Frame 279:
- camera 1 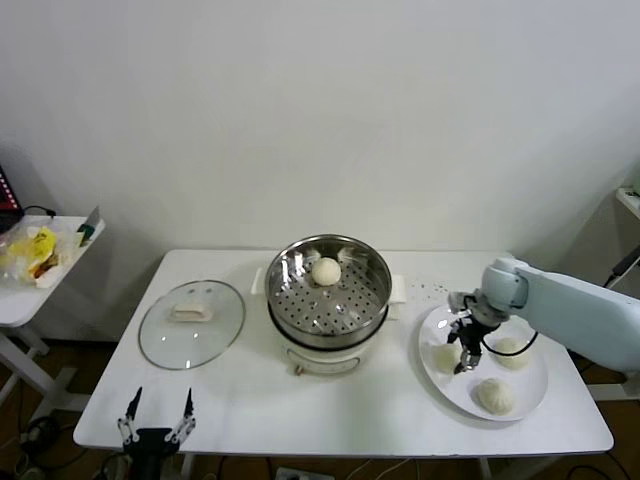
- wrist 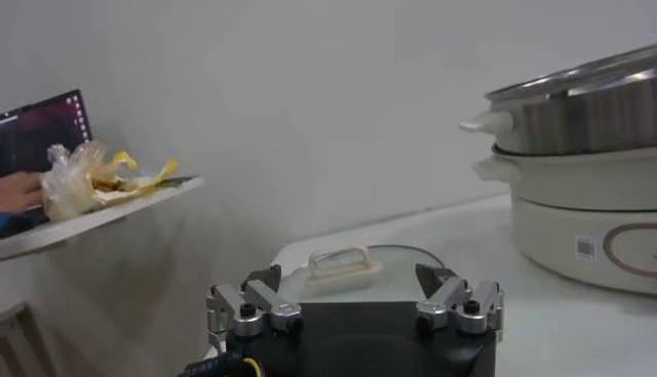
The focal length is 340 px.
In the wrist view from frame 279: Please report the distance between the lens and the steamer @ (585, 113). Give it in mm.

I'd estimate 302 mm.

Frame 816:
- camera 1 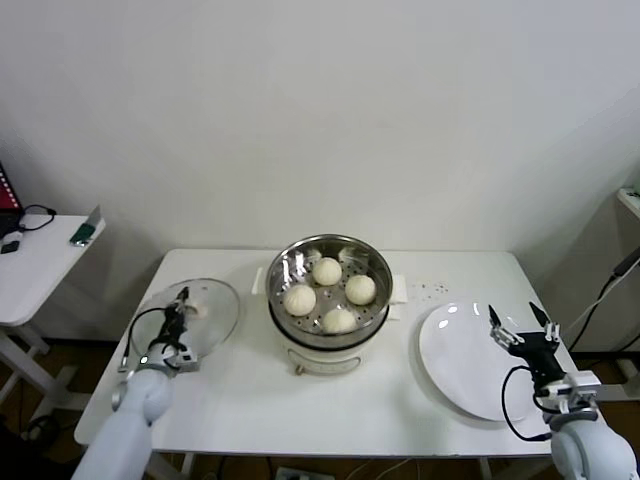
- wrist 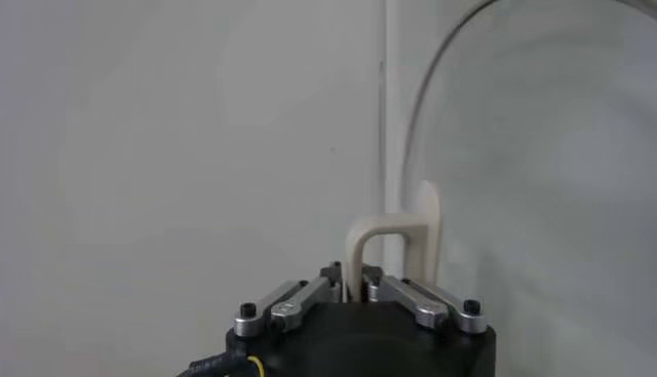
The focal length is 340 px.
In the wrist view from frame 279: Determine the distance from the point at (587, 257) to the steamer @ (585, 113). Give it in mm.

roughly 146 mm

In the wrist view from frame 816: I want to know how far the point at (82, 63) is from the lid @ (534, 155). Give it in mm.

Somewhere around 490 mm.

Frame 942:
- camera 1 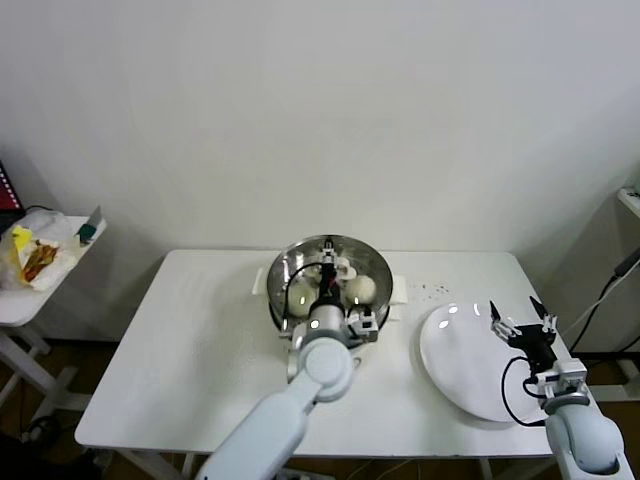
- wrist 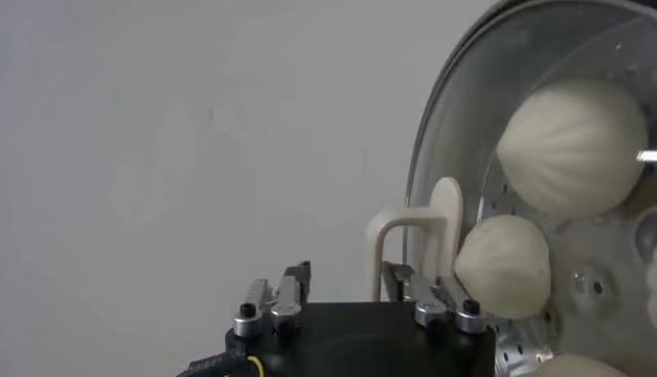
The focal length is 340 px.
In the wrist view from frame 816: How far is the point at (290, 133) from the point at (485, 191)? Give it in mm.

About 295 mm, straight-line.

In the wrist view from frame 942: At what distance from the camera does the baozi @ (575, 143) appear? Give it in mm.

174 mm or so.

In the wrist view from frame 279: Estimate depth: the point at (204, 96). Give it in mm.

About 765 mm.

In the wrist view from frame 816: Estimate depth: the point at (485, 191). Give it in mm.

The depth is 216 mm.

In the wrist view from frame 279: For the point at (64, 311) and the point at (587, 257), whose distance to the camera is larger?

I'd go with the point at (64, 311).

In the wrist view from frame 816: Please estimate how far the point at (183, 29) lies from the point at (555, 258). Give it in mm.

It's about 450 mm.

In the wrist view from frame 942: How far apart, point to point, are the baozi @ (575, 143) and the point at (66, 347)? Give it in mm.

Somewhere around 645 mm.

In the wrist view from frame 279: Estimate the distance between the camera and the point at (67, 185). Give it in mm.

The point at (67, 185) sits about 444 mm away.

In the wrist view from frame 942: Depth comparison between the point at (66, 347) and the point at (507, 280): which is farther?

The point at (66, 347) is the farther one.

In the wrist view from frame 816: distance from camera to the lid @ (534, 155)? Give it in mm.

About 170 mm from the camera.

